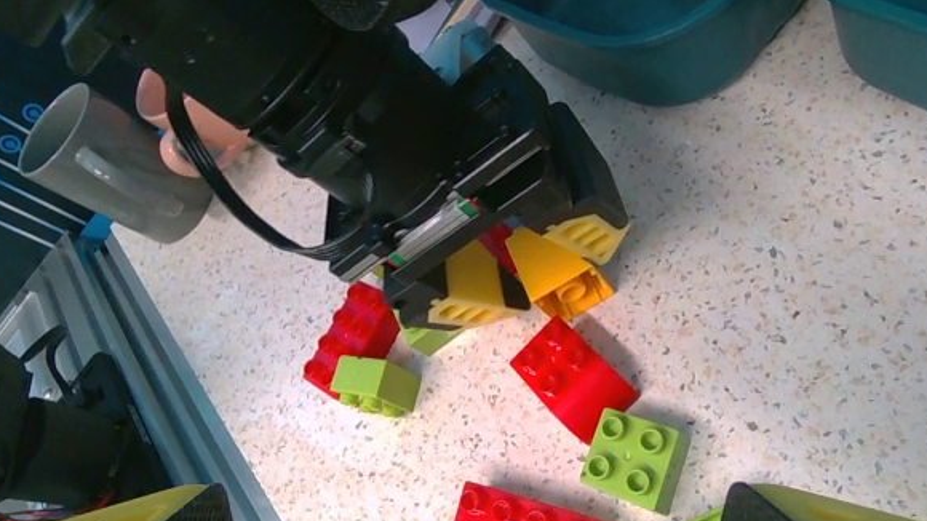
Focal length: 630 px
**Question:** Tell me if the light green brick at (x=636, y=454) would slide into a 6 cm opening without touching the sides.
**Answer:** yes

